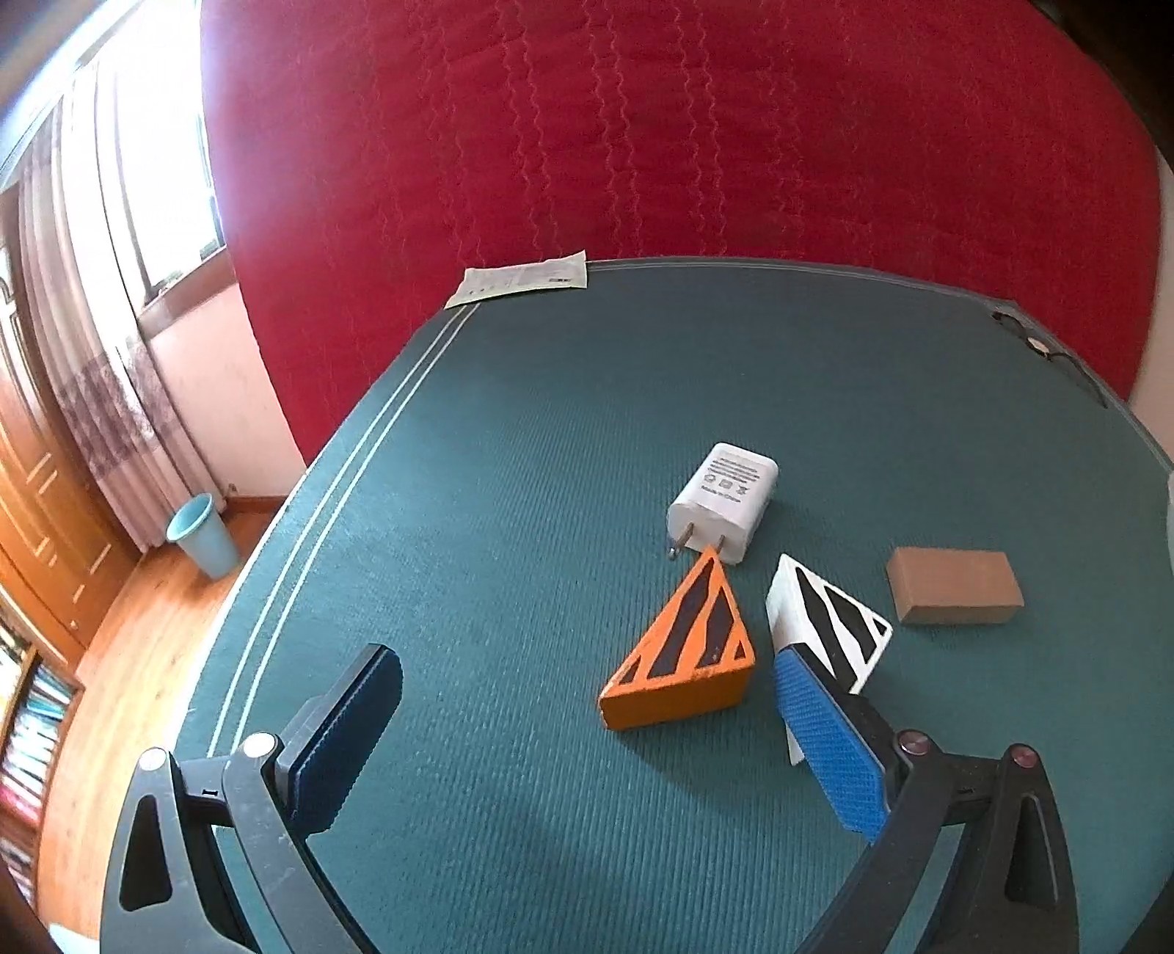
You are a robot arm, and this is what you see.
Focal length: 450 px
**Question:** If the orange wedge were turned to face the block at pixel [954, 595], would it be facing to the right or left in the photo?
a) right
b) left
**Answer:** a

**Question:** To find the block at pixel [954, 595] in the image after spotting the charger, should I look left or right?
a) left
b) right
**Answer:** b

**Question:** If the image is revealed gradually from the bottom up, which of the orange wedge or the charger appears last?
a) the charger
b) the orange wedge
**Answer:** a

